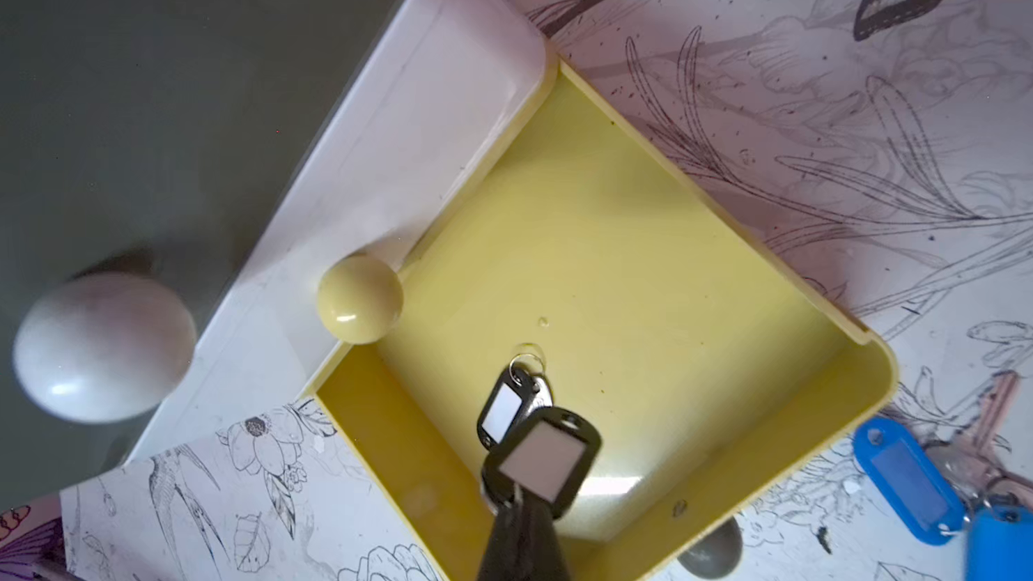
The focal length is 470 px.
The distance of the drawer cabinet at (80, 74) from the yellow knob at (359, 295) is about 0.095 meters.
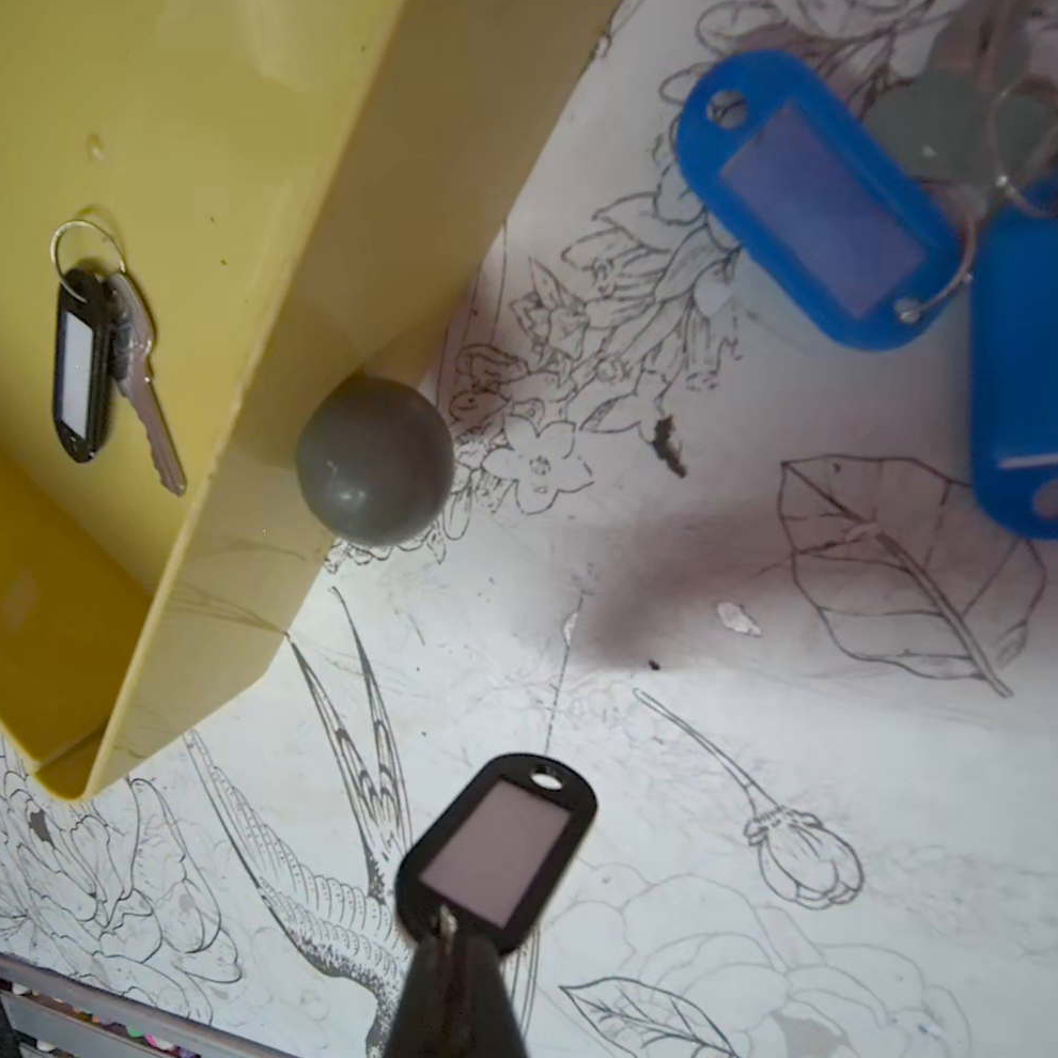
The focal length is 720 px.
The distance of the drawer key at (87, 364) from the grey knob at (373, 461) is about 0.113 meters.
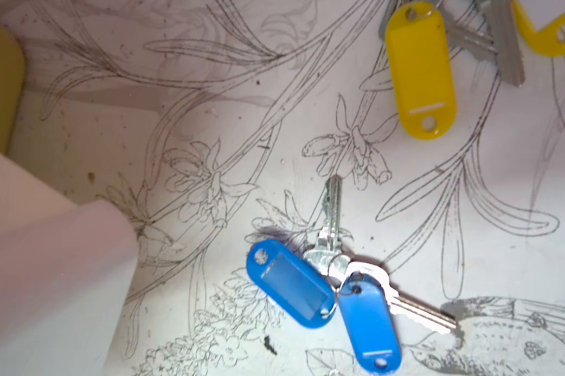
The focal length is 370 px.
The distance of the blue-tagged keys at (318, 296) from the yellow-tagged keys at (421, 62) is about 0.105 meters.
